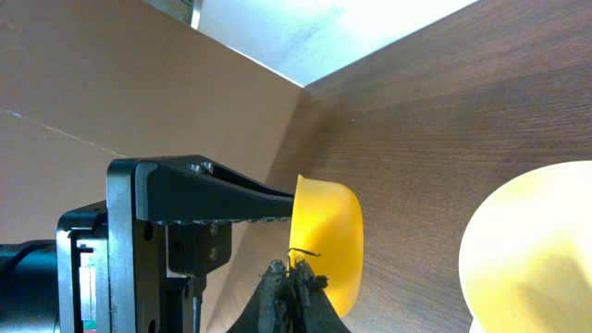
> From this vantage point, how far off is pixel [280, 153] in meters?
About 0.903 metres.
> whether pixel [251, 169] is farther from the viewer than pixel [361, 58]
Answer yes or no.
Yes.
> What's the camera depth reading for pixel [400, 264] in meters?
About 0.360 metres.
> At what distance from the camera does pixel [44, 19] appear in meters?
About 0.732 metres.
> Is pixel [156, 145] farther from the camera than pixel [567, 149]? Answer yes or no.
Yes.
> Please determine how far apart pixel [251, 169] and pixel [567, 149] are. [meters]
About 0.742 metres.
